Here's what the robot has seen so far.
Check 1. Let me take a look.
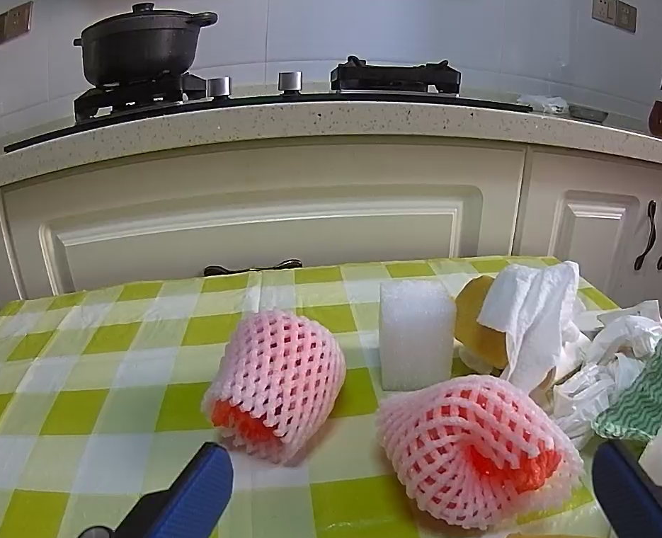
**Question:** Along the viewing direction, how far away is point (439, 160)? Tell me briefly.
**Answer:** Looks like 53.3 centimeters.

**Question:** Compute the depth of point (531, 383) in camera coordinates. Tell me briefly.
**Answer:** Around 23.7 centimeters.

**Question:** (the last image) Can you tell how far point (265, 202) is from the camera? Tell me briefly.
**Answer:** 54.1 centimeters.

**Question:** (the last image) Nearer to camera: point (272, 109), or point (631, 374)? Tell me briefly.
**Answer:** Going with point (631, 374).

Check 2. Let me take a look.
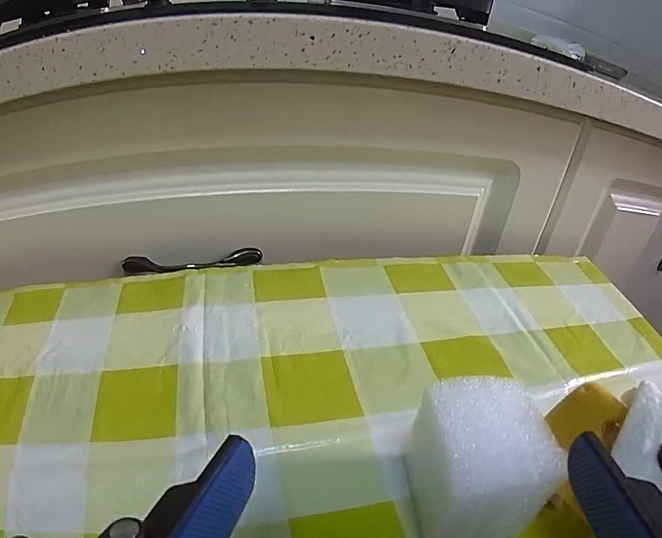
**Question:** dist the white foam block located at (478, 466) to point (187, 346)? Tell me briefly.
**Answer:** Straight line: 20.7 centimeters.

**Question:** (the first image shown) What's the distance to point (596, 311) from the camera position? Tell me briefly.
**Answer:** Somewhere near 42.1 centimeters.

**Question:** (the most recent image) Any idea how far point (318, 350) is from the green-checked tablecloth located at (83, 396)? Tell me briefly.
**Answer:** 16.4 centimeters

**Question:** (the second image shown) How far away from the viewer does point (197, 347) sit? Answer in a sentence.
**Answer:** Point (197, 347) sits about 28.5 centimeters away.

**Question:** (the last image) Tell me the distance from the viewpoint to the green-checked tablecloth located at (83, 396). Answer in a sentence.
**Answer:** It's about 24.2 centimeters away.

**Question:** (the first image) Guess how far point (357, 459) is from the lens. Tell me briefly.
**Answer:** Somewhere near 25.7 centimeters.

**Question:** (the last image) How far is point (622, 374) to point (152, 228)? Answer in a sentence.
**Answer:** I'd say 41.1 centimeters.

